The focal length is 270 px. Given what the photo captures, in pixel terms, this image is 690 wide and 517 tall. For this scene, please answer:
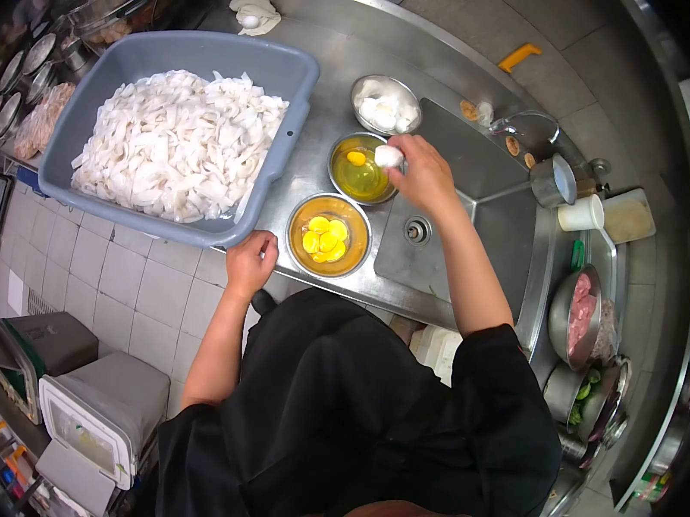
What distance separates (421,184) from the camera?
0.34 m

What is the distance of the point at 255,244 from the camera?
0.41m

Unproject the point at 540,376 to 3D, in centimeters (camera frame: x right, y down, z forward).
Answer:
(72.7, 42.8, 70.6)

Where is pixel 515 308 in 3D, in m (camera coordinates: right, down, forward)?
(0.542, 0.155, 0.704)

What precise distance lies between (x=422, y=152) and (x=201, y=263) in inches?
50.67

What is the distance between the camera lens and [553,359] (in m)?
0.72

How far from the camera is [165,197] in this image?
377mm

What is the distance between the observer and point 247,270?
413 mm

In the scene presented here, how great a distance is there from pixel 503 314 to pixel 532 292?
529mm

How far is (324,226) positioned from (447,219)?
25.3 cm

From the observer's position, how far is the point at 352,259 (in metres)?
0.51

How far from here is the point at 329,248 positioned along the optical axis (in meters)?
0.51

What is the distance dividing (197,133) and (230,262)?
0.24 meters

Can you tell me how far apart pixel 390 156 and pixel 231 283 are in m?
0.34

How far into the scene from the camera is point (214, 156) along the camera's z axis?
15.56 inches

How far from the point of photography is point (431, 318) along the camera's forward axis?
57.0 centimetres

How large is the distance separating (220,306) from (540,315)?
92.9 centimetres

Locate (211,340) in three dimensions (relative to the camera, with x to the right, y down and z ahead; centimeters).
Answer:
(-22.0, 13.5, 38.5)
